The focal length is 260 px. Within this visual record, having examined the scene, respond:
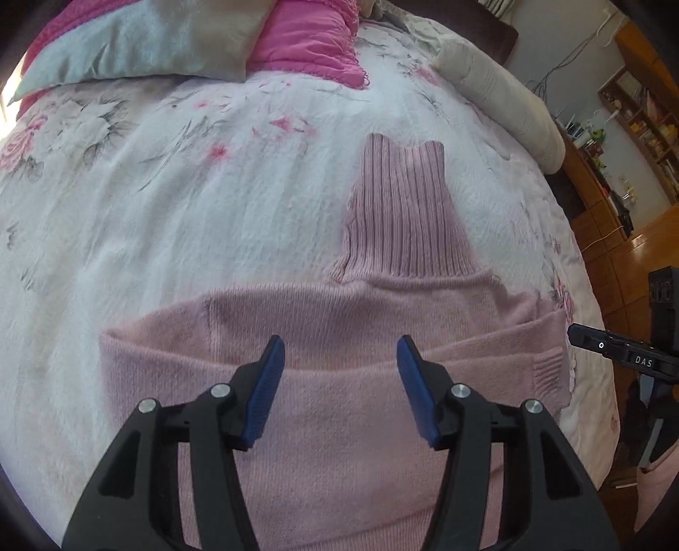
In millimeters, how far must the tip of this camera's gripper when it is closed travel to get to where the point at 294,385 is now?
59

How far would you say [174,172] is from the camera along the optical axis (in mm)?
180

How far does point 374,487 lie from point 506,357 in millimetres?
185

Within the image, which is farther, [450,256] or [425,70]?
[425,70]

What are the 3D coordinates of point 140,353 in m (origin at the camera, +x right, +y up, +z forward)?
(-0.119, -0.044, 0.115)

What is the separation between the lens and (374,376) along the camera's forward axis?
0.183 m

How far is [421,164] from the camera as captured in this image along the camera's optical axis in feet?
0.750

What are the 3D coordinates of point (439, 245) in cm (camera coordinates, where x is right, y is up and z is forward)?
(9.3, 3.1, 23.1)

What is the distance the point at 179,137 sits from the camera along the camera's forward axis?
0.188 meters

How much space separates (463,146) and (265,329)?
15.91 inches

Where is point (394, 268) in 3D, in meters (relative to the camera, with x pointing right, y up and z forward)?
(0.045, 0.009, 0.216)

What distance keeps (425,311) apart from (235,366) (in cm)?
15.9

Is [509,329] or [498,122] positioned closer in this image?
[509,329]

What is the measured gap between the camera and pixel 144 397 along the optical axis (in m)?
0.111

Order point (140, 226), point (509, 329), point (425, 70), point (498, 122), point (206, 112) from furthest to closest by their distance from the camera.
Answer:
1. point (498, 122)
2. point (425, 70)
3. point (509, 329)
4. point (206, 112)
5. point (140, 226)

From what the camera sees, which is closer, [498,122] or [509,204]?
[509,204]

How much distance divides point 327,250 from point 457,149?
28.3 cm

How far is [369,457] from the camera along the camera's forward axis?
15.6 cm

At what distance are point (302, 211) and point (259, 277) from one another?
6.7 cm

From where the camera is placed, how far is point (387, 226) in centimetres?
21.7

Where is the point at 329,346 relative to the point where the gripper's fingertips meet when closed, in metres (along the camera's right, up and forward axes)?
(-0.008, -0.015, 0.052)

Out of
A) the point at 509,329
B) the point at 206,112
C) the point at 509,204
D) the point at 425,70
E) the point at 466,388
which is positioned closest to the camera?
the point at 466,388

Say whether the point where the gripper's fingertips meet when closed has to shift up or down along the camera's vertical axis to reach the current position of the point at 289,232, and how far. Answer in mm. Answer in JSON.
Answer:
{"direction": "up", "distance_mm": 71}

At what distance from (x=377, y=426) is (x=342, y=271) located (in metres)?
0.123

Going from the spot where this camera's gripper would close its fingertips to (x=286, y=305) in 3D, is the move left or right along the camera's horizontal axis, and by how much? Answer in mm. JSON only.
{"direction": "left", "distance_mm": 37}

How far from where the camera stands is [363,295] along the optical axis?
0.192 meters

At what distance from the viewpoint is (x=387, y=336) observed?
7.86 inches
